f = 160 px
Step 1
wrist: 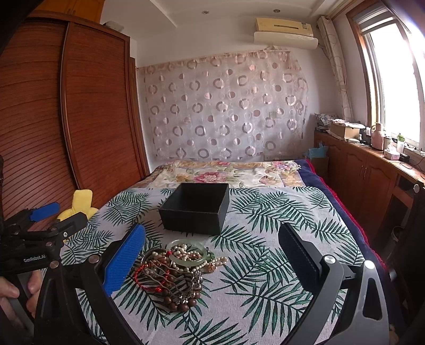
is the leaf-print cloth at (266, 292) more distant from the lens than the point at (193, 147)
No.

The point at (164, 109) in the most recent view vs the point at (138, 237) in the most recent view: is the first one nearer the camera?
No.

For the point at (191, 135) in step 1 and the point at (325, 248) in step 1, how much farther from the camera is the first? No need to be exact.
Looks like 1991 millimeters.

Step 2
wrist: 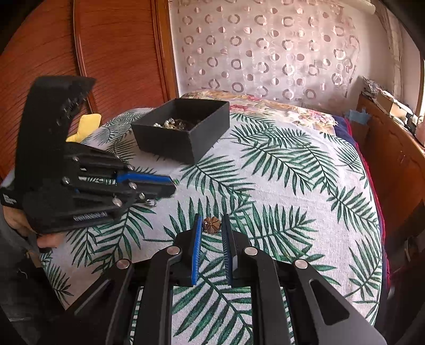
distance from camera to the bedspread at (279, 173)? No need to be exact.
Around 212 millimeters.

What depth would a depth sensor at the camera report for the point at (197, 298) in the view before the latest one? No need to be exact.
That's 183 millimeters.

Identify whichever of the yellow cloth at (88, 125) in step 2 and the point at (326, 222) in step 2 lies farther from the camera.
The yellow cloth at (88, 125) in step 2 is more distant.

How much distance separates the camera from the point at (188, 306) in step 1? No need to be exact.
Close to 171 millimeters.

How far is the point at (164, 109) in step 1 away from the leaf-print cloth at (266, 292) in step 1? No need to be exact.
2371 millimeters or so.

